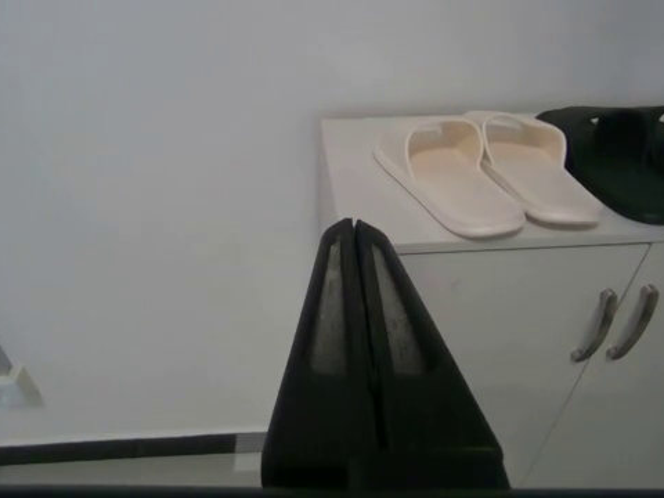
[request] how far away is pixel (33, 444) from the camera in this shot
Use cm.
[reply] Approx. 92.5 cm.
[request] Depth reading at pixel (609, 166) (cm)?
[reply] Approx. 46.7 cm.
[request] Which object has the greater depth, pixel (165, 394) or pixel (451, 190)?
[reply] Pixel (165, 394).
